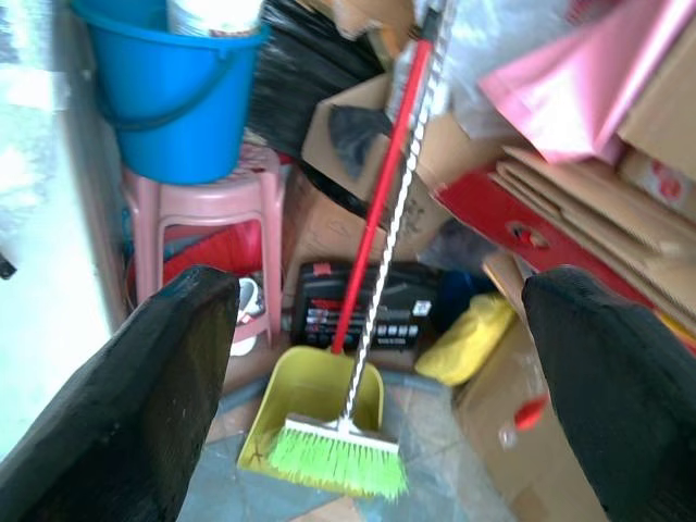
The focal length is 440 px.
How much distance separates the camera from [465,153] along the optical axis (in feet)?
2.40

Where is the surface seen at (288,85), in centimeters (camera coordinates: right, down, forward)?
(-12.0, -33.4, 87.2)

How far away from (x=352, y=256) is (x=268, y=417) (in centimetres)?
37.2

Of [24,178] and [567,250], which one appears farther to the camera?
[567,250]

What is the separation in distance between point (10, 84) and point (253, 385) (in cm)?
69.0

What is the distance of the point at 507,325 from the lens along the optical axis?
2.760ft

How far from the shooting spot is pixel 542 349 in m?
0.10

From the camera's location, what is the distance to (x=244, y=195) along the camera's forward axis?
2.591 feet

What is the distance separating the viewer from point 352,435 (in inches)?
31.34

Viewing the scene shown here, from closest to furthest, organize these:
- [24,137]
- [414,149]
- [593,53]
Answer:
[24,137] → [593,53] → [414,149]

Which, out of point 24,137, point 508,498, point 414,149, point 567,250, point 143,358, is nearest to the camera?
point 143,358

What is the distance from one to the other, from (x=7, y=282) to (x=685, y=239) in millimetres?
764

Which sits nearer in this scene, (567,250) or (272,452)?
(567,250)

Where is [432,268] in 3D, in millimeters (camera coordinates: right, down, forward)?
(185, 33, 976)

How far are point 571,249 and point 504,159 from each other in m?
0.18

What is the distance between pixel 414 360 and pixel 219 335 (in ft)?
3.23

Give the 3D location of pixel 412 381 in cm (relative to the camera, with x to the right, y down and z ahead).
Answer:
(14.4, 29.0, 99.0)

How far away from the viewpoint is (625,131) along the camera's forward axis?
21.21 inches

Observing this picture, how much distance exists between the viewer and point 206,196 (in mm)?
745

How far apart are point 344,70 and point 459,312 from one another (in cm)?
56.8

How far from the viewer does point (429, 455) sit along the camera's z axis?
0.89 meters

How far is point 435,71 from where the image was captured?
0.65m

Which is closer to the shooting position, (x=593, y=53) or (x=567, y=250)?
(x=567, y=250)
